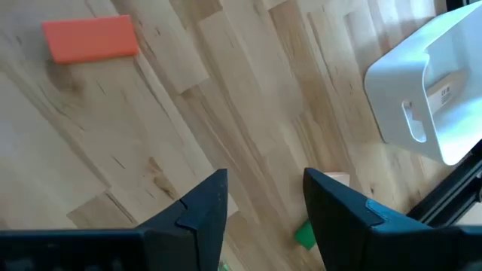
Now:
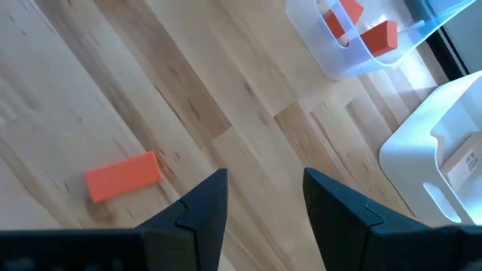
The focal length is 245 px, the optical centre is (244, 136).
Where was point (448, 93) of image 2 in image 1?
[446, 20]
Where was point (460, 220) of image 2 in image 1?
[425, 140]
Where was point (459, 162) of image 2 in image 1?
[436, 93]
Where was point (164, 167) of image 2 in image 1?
[142, 41]
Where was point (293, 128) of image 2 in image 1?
[287, 28]
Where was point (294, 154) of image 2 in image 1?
[283, 57]
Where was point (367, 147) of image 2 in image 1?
[356, 66]
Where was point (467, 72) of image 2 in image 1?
[467, 2]
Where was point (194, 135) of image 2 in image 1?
[179, 10]
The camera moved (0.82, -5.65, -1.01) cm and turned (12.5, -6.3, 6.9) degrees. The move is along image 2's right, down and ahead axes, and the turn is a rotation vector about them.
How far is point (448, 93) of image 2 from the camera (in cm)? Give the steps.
Match in image 1: (446, 20)
Lens distortion: small
Without the rotation = (446, 20) rotated by (-12.5, 6.3, -6.9) degrees = (461, 48)
Disparity in y = 48 - 93 = -45 px
Pixels from centre = 48 - 136 = -88 px
Depth = (focal length * move down - pixels from centre * move ahead) / disparity = (245 * (-5.65) - (-88) * (-1.01)) / (-45) = (-1384.25 - 88.88) / (-45) = -1473.13 / (-45) = 32.7 cm
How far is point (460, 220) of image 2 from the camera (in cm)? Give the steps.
Match in image 1: (425, 140)
Lens distortion: small
Without the rotation = (425, 140) rotated by (-12.5, 6.3, -6.9) degrees = (477, 171)
Disparity in y = 171 - 220 = -49 px
Pixels from centre = 171 - 136 = 35 px
Depth = (focal length * move down - pixels from centre * move ahead) / disparity = (245 * (-5.65) - 35 * (-1.01)) / (-49) = (-1384.25 - (-35.35)) / (-49) = -1348.9 / (-49) = 27.5 cm
